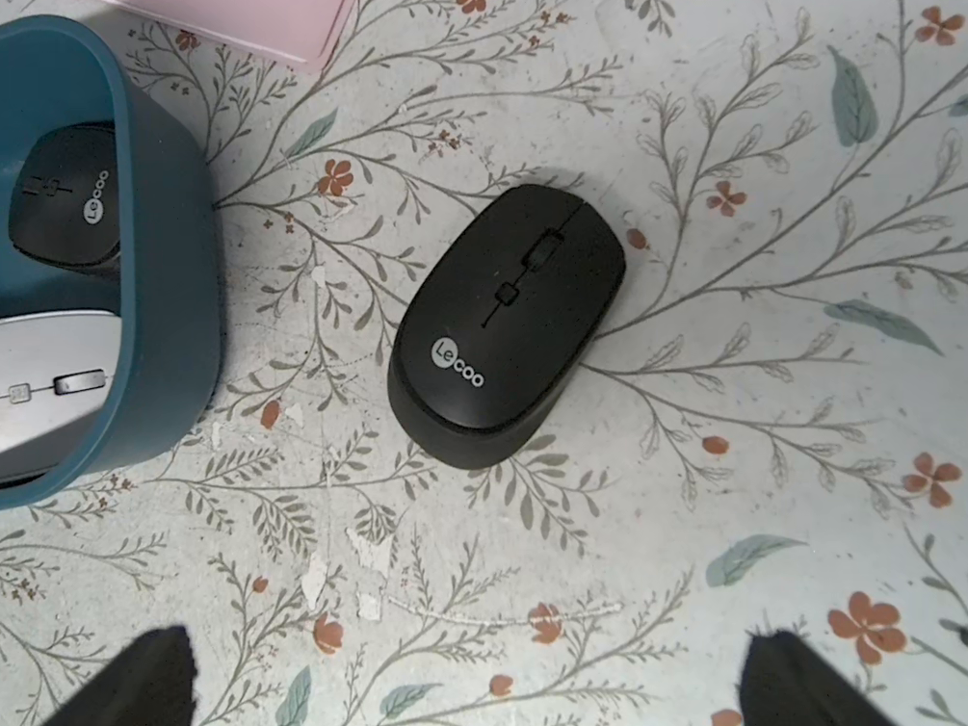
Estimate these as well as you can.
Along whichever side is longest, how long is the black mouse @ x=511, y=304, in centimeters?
About 10cm

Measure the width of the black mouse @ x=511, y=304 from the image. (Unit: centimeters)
About 6cm

